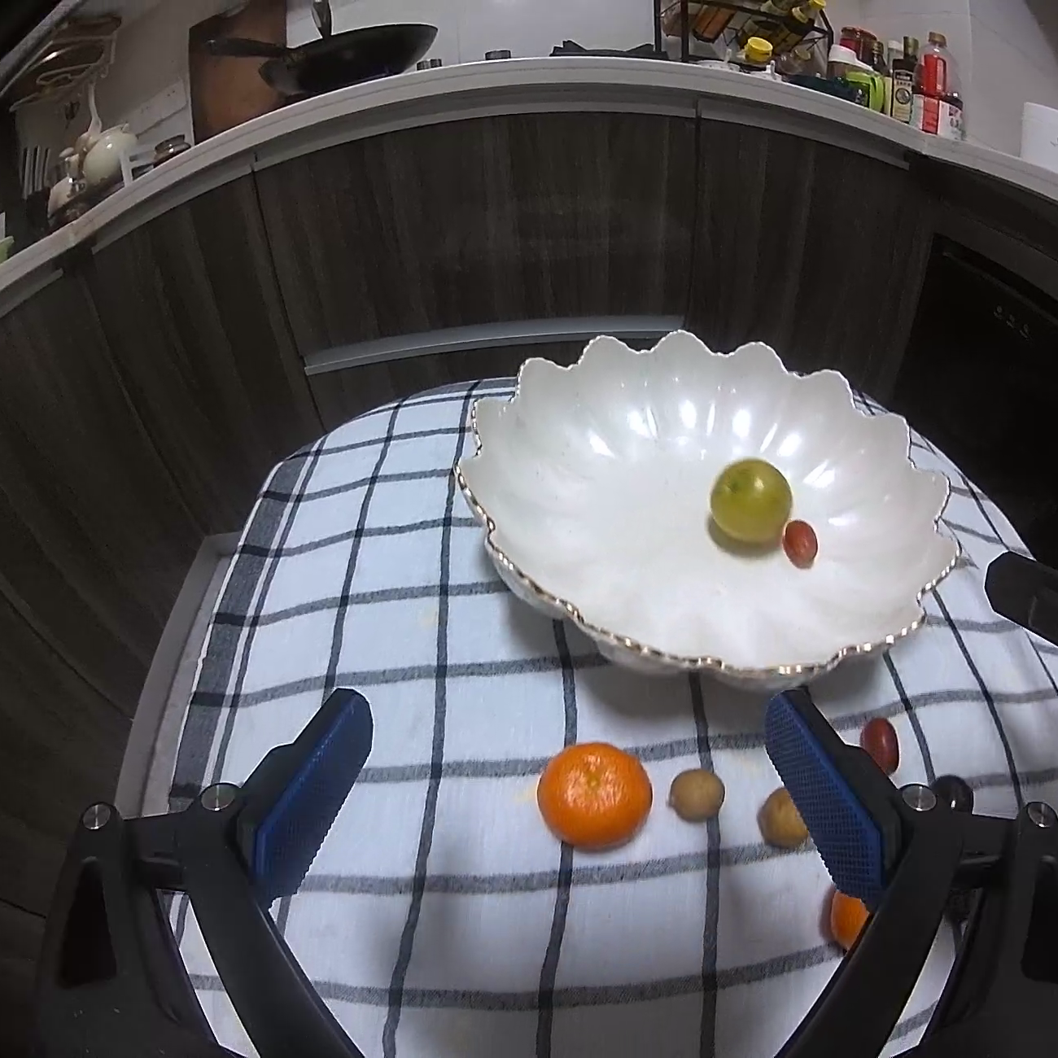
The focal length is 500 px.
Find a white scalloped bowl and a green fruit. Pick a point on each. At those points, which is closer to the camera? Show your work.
White scalloped bowl: at (589, 475), depth ~ 32.9 cm
Green fruit: at (752, 494), depth ~ 25.7 cm
Comparison: 25.7 < 32.9
Answer: green fruit
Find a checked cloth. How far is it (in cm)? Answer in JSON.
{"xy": [444, 927], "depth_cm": 15.5}
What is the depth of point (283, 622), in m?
0.255
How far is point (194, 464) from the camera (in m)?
0.738
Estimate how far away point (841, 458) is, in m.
0.304
